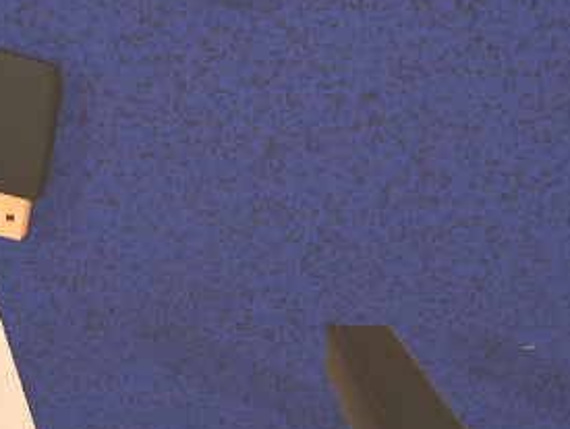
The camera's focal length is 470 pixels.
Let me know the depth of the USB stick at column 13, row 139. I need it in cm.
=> Maybe 9.9 cm.
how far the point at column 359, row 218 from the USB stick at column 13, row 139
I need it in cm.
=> About 8.9 cm.
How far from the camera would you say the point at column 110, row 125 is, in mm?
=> It's 109 mm away.
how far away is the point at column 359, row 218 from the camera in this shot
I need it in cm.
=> Roughly 12.9 cm from the viewpoint.
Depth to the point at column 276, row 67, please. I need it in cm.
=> 11.1 cm or so.
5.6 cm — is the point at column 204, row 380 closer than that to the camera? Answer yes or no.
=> No.
